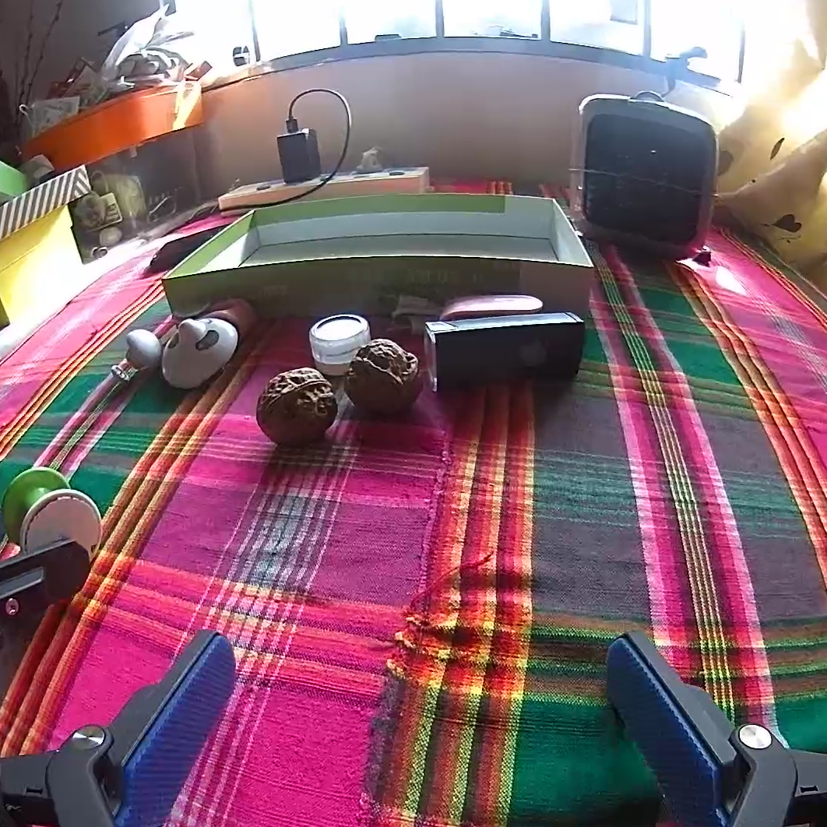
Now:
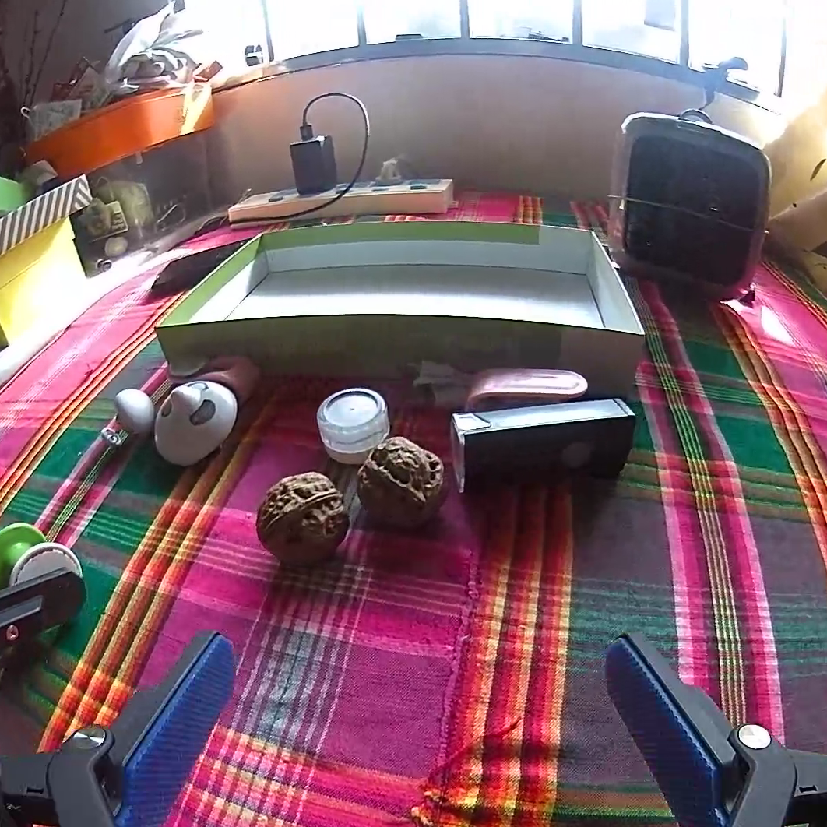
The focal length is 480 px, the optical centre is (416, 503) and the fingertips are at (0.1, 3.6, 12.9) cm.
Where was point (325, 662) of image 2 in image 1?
[315, 517]
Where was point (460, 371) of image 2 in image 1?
[433, 302]
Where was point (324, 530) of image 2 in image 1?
[316, 408]
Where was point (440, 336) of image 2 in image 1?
[415, 274]
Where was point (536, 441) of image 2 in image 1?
[498, 341]
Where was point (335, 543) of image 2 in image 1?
[325, 424]
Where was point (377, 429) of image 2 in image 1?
[361, 342]
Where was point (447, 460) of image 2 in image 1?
[421, 362]
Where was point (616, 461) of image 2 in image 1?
[570, 364]
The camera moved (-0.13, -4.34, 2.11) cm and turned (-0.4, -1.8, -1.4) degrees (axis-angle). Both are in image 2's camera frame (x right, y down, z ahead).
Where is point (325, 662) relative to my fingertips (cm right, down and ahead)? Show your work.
Match in image 1: (315, 517)
Lens distortion: small
With the camera's turn undone = (315, 517) rotated by (0.4, 1.8, 1.4) degrees = (330, 511)
Shift in y = 511 - 662 = -151 px
Pixels from centre = 511 - 503 = 8 px
Depth = (focal length × move down - pixels from centre × move ahead) / shift = (480 × (-4.34) - 8 × 2.11) / (-151) = (-2083.2 - 16.88) / (-151) = -2100.08 / (-151) = 13.9 cm
Right of the camera ≈ -2.7 cm
Down from the camera ≈ 4.8 cm
From the fingertips = (right, down, depth) - fingertips = (-2.7, 4.8, 13.9) - (0.1, 3.6, 12.9) = (-2.8, 1.2, 1.0) cm
Would closing now pinch that exact spot? maybe
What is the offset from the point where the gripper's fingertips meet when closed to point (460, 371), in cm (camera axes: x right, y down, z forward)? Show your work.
Match in image 1: (433, 302)
Lens distortion: too large to triangulate
Depth ≈ 20.2 cm
Right of the camera ≈ 1.9 cm
Down from the camera ≈ -5.8 cm
From the fingertips = (right, down, depth) - fingertips = (1.9, -5.8, 20.2) - (0.1, 3.6, 12.9) = (1.8, -9.4, 7.3) cm
Would closing now pinch that exact spot? no
